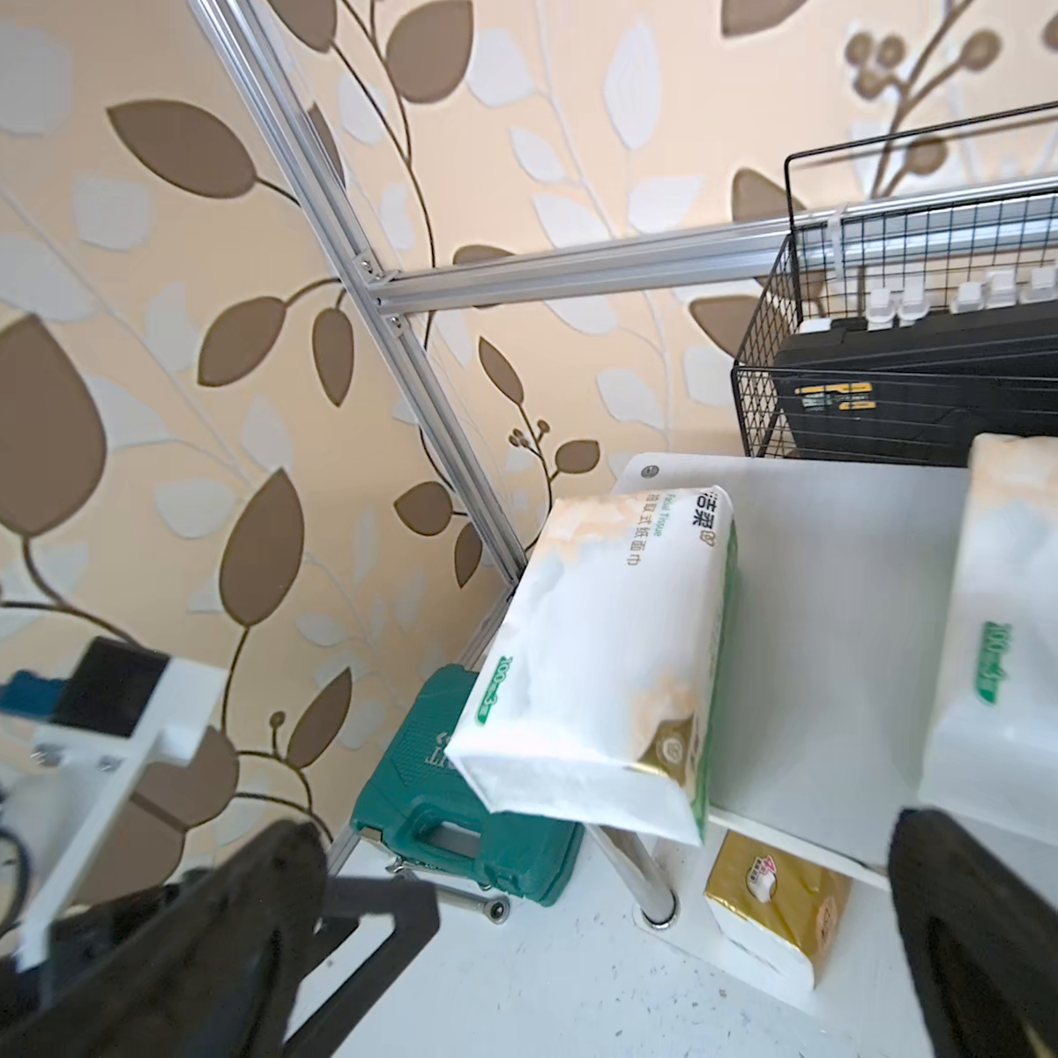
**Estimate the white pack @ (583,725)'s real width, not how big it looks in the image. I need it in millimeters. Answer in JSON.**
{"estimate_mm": 87}

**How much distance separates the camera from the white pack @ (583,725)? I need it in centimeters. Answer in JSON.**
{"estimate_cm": 19.7}

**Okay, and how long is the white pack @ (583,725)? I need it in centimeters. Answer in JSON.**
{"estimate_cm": 13.4}

